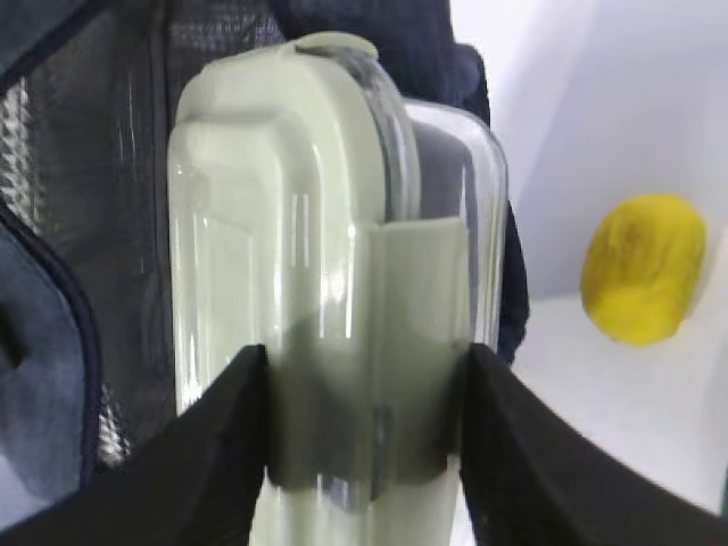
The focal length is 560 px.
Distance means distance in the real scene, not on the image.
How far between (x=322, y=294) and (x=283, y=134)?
2.9 cm

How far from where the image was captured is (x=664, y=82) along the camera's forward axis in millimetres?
292

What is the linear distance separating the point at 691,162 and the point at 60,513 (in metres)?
0.29

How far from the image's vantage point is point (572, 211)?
32.1 cm

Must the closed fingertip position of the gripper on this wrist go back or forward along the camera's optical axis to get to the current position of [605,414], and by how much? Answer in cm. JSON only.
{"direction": "forward", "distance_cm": 16.3}

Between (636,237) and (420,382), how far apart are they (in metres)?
0.18

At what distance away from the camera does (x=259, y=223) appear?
10.6 cm

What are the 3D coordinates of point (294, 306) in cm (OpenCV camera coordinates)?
(-1.3, 1.0, 9.8)

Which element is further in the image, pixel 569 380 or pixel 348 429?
pixel 569 380

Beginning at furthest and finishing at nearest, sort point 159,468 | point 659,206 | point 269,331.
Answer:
1. point 659,206
2. point 269,331
3. point 159,468

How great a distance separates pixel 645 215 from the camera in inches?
9.63

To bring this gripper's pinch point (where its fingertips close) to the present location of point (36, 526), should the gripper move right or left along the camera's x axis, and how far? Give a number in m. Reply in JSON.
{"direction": "left", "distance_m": 0.034}

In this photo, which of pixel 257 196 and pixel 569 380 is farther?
pixel 569 380

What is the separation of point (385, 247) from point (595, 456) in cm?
4.2

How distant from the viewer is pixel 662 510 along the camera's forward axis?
6.3 centimetres

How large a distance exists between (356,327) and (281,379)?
22 millimetres

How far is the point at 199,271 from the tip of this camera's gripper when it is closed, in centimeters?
4.7

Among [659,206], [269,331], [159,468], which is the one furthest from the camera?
[659,206]

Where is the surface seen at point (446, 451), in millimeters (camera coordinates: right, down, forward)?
(15, 37, 104)

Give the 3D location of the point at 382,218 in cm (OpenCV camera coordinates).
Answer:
(0.3, -0.5, 9.1)

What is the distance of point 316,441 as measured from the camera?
9.9 centimetres

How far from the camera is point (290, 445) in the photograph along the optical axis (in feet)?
0.34

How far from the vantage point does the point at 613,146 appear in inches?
12.12

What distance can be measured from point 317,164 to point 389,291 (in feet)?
0.08

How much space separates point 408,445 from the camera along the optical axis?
97mm

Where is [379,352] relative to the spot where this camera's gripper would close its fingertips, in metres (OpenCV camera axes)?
(0.003, -0.009, -0.029)
